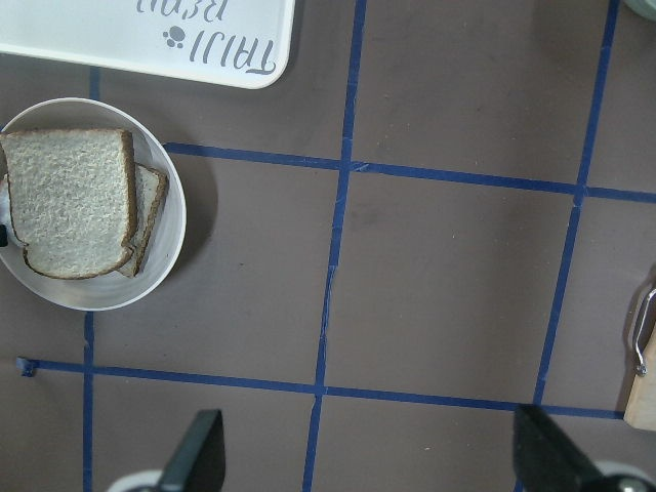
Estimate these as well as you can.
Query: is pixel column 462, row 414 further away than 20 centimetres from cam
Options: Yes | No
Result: Yes
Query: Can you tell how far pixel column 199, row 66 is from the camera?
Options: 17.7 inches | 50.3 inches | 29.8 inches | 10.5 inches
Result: 17.7 inches
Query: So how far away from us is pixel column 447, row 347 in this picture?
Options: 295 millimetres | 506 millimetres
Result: 506 millimetres
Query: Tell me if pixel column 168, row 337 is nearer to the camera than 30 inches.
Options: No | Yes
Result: Yes
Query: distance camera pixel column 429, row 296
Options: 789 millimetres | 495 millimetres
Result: 495 millimetres
